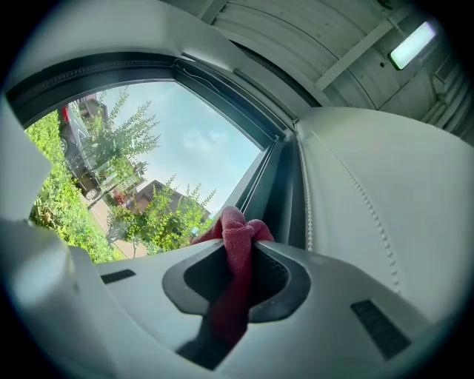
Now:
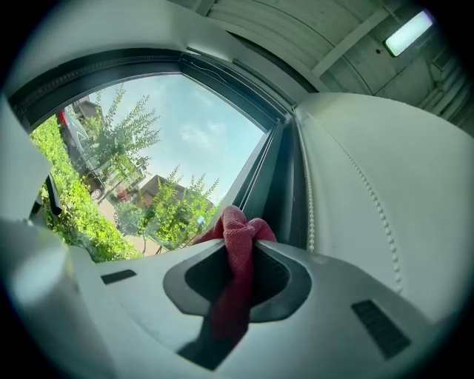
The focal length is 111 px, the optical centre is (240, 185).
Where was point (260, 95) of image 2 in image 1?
[258, 109]
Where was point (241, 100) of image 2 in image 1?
[237, 113]
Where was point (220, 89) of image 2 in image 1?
[214, 101]
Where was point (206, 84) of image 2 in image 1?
[200, 94]
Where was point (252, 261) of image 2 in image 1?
on the gripper
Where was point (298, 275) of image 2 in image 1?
on the gripper
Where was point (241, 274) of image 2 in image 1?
on the gripper
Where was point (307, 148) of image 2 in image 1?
[312, 186]
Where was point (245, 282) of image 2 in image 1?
on the gripper
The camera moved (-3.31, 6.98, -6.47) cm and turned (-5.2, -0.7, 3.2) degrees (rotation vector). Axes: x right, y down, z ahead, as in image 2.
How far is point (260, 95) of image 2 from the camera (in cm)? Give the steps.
Same point in image 1: (258, 109)
Lens distortion: too large to triangulate
Estimated depth ≈ 44.1 cm
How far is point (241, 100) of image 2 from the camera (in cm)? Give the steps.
Same point in image 1: (237, 113)
Lens distortion: too large to triangulate
Estimated depth ≈ 45.9 cm
